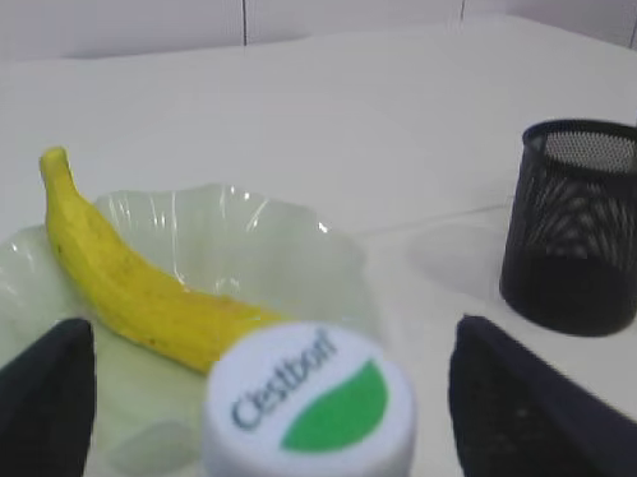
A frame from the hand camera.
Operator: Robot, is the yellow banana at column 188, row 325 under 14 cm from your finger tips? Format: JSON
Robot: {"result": false}
